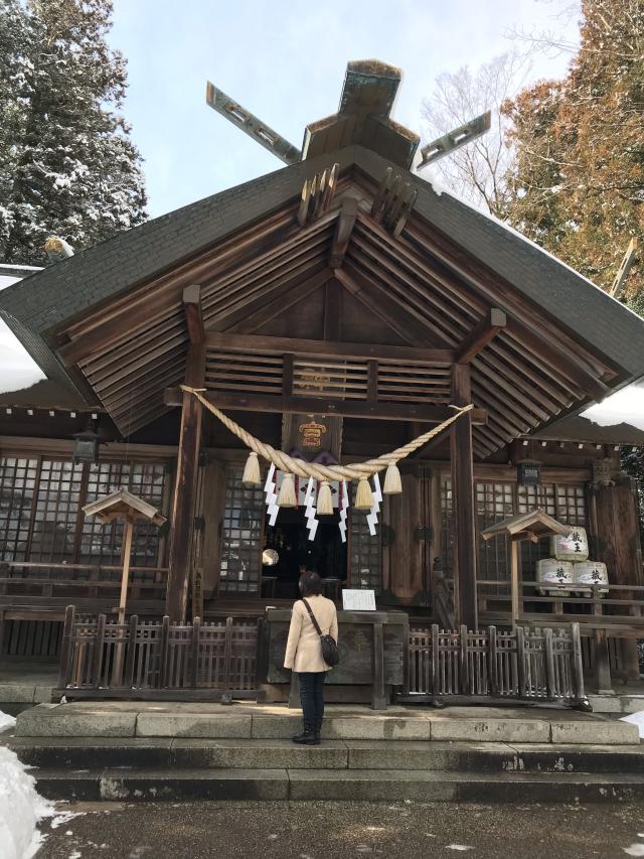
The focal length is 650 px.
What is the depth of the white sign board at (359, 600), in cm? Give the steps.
Endpoints: (342, 600), (375, 600)
Physical size ≈ 36.3 cm
Apparent size = 375 - 342 = 33 px
Depth = focal length * physical size / apparent size = 650 * 36.3 / 33 = 715.0 cm
